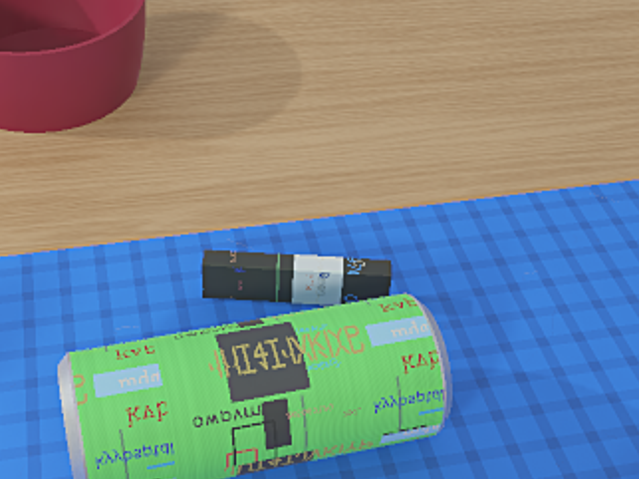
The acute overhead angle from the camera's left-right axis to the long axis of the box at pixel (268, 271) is 1 deg.
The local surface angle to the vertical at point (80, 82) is 6 deg.
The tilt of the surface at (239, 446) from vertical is 16 deg.
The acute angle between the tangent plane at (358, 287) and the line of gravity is 0 deg.
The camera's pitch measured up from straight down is 47 deg.
